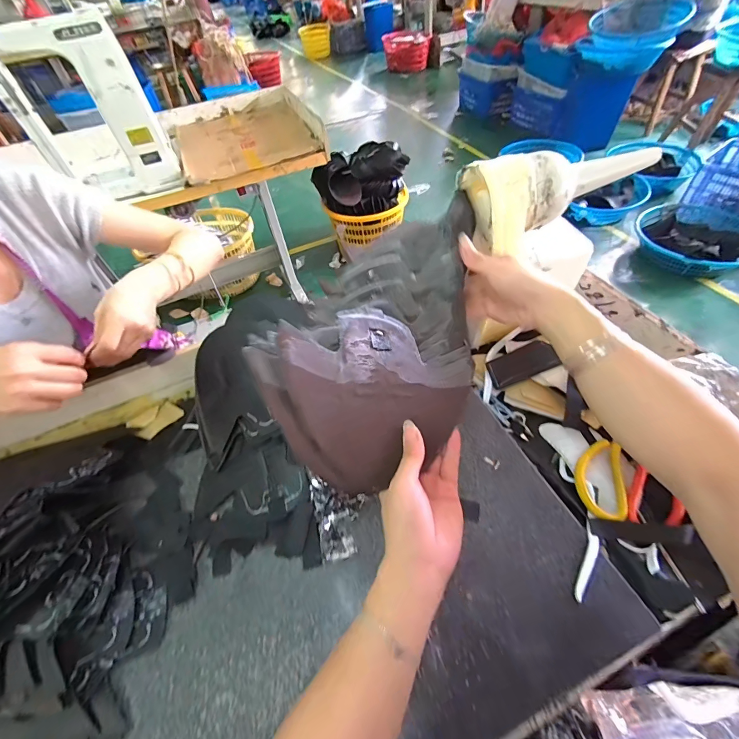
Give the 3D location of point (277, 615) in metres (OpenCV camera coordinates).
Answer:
(-0.095, 0.255, 0.365)

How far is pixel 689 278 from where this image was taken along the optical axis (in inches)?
59.76

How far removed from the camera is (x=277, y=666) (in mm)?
340

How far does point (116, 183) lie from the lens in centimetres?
104.7

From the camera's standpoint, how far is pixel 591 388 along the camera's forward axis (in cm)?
34.4

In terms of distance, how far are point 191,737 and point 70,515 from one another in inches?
10.31

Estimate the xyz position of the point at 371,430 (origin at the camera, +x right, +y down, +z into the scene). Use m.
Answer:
(0.002, 0.057, 0.328)

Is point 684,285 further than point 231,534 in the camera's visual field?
Yes

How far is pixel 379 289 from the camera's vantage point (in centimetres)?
44.5

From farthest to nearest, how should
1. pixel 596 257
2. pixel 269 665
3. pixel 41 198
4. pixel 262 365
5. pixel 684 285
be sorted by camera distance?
pixel 596 257
pixel 684 285
pixel 41 198
pixel 269 665
pixel 262 365

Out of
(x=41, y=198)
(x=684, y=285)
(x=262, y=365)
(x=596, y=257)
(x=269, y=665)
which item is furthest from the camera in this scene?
(x=596, y=257)

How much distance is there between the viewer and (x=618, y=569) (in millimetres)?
374

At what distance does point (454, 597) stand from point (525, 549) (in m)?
0.09

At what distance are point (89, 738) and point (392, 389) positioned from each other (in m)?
0.42

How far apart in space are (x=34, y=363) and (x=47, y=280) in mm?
264

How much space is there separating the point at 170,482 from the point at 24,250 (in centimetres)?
39.5

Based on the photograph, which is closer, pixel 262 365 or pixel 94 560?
pixel 262 365

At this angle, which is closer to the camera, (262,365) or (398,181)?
(262,365)

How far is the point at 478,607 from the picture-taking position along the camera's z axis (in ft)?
1.18

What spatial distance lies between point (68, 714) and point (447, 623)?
358 mm

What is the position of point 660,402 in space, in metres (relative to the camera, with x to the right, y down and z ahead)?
(0.238, 0.027, 0.293)

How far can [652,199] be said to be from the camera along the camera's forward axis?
193.0 cm

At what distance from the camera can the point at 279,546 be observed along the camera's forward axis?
40.8 centimetres
